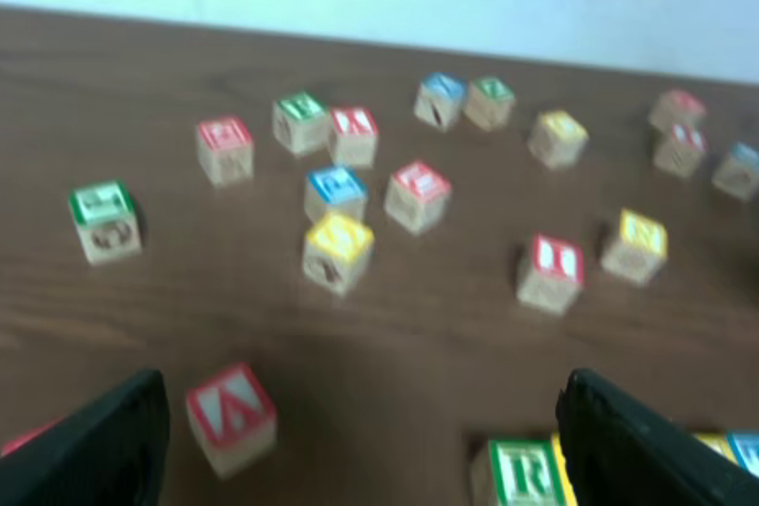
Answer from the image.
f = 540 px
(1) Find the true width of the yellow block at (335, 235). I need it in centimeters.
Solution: 3.2
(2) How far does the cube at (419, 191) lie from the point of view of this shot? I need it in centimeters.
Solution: 34.8
